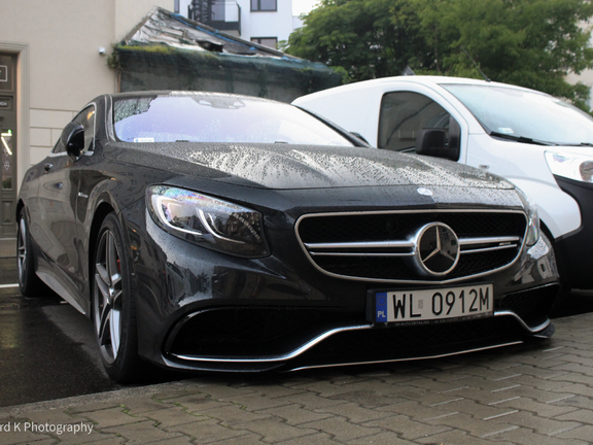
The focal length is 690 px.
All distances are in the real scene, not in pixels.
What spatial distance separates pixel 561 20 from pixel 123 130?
671 inches

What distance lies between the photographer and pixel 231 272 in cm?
260

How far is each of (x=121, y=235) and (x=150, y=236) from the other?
0.24m

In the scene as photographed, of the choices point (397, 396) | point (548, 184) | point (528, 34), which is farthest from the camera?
point (528, 34)

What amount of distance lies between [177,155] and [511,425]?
1.83 m

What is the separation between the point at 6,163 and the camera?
42.7 feet

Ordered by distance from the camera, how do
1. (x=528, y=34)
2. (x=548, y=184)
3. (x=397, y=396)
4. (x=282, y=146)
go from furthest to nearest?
(x=528, y=34), (x=548, y=184), (x=282, y=146), (x=397, y=396)

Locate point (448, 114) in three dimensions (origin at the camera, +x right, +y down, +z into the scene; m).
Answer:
(1.22, -0.86, 5.52)

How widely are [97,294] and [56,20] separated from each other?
11423 millimetres

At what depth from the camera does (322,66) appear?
15603 millimetres

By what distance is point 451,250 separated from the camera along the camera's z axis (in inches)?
115

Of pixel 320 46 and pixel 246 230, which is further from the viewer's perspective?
pixel 320 46

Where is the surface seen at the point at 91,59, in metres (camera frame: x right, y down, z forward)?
(-4.07, -3.24, 13.64)

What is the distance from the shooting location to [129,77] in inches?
547

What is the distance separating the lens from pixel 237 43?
16.0 meters

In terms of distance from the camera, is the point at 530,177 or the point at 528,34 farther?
the point at 528,34

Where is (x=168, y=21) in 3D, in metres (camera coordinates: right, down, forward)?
(-2.91, -4.56, 15.60)

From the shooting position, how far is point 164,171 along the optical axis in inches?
115

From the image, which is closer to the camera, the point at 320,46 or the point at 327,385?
the point at 327,385

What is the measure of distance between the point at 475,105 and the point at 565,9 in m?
14.3

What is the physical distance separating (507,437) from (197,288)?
1200 millimetres

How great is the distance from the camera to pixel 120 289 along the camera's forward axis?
9.70 ft

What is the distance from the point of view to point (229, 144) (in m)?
3.53
